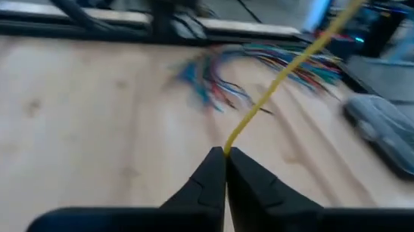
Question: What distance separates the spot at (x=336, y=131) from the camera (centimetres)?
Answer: The distance from the camera to the spot at (x=336, y=131) is 37.7 cm.

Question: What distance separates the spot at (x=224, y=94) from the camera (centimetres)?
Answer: The distance from the camera to the spot at (x=224, y=94) is 40.4 cm.

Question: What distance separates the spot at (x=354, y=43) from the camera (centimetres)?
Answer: The distance from the camera to the spot at (x=354, y=43) is 208.5 cm.

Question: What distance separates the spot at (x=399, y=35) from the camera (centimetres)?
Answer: The distance from the camera to the spot at (x=399, y=35) is 287.1 cm.

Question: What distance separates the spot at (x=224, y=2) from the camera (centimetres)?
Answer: The distance from the camera to the spot at (x=224, y=2) is 353.0 cm.

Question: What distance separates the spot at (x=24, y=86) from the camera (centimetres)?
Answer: The distance from the camera to the spot at (x=24, y=86) is 34.2 cm.

